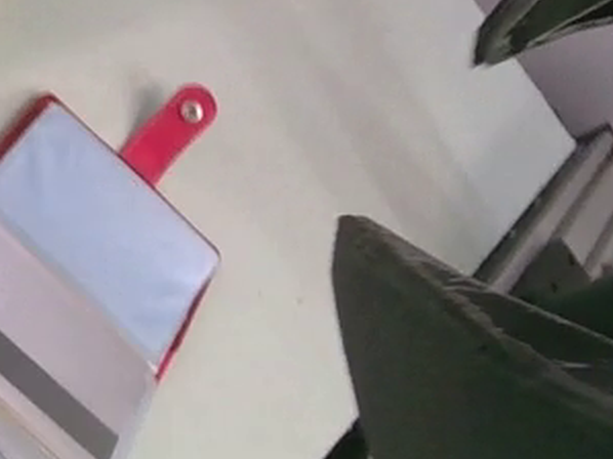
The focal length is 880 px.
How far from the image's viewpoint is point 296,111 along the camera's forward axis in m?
0.484

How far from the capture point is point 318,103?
0.503 meters

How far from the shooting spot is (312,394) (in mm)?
403

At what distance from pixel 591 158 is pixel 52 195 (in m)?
0.522

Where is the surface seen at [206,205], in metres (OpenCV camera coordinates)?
(-0.046, -0.011, 0.401)

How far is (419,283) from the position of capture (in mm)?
119

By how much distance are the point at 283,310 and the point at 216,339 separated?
48 mm

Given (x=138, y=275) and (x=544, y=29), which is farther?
(x=138, y=275)

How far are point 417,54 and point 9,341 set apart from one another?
16.07 inches

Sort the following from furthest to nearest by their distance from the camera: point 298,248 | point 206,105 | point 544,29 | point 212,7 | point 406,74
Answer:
point 406,74 → point 212,7 → point 298,248 → point 206,105 → point 544,29

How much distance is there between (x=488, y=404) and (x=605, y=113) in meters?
0.743

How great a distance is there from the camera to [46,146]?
330 mm

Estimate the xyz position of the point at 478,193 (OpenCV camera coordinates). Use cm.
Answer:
(10.4, -2.4, 59.2)

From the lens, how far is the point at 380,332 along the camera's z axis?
5.21 inches

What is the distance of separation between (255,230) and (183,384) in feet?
0.310

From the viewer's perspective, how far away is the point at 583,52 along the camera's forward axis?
783 mm

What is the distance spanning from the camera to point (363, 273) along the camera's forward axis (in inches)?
5.52

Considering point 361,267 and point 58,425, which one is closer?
point 361,267

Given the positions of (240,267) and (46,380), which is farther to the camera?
(240,267)

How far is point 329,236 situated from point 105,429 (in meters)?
0.197

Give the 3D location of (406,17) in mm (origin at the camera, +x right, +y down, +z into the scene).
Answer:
(67, -147, 627)

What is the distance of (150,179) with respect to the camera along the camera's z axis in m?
0.377

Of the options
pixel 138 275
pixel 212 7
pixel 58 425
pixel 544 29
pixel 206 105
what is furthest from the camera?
pixel 212 7
